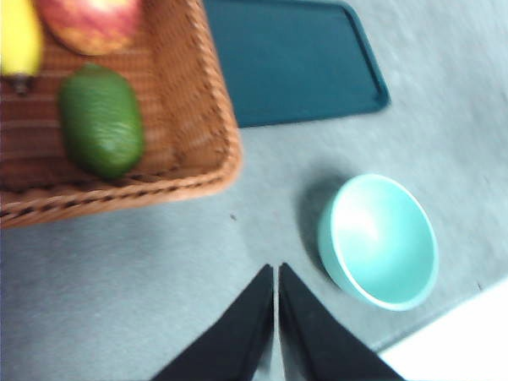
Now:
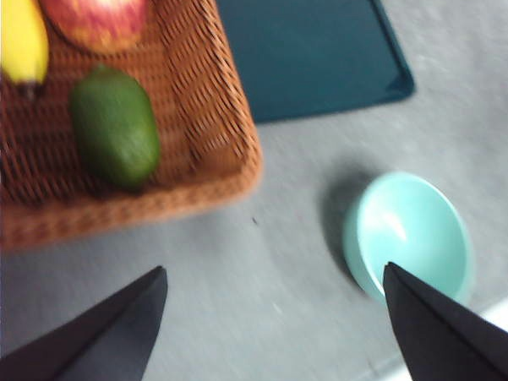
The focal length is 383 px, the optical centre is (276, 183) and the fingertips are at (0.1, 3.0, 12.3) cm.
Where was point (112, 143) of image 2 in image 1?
[97, 135]
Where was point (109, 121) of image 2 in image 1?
[95, 114]
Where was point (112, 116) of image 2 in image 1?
[98, 110]
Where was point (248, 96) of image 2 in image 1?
[232, 98]
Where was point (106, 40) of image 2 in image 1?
[98, 42]
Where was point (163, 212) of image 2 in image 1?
[143, 203]
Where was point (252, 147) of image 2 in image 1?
[234, 145]
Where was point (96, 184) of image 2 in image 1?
[79, 174]
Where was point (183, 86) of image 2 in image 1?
[171, 88]
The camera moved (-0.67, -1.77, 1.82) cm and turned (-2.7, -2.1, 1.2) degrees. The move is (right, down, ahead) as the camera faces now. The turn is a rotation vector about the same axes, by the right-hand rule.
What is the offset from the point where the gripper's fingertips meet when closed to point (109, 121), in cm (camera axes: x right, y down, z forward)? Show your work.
Same point in image 1: (95, 114)
Lens distortion: small
With the camera's turn undone = (95, 114) rotated by (2.7, 2.1, -1.2) degrees = (109, 100)
Shift in y = 100 - 121 = -21 px
Pixels from centre = 100 - 183 = -83 px
Depth = (focal length · move down - pixels from centre · move ahead) / shift = (383 · (-1.77) - (-83) · 1.82) / (-21) = (-677.91 - (-151.06)) / (-21) = -526.85 / (-21) = 25.1 cm
Right of the camera = (x - centre x) · depth / focal length = (109 - 276) · 25.1 / 383 = -10.9 cm
Down from the camera = (y - centre y) · depth / focal length = (121 - 183) · 25.1 / 383 = -4.1 cm
From the fingertips = (right, down, depth) - fingertips = (-10.9, -4.1, 25.1) - (0.1, 3.0, 12.3) = (-11.0, -7.1, 12.8) cm
Between the fingers? no
